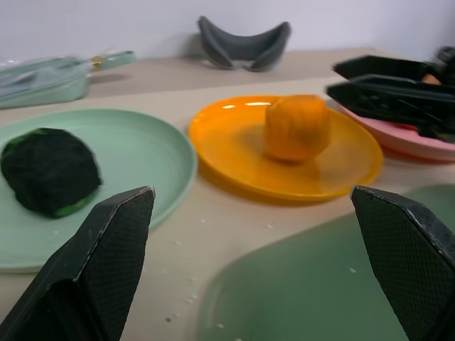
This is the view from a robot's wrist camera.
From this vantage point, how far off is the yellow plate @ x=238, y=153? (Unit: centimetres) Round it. approximately 28 cm
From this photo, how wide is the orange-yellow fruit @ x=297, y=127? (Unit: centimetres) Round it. approximately 6 cm
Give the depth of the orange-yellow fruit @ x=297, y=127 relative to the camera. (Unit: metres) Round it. approximately 0.24 m
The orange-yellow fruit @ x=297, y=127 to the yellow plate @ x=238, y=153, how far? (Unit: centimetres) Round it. approximately 7 cm
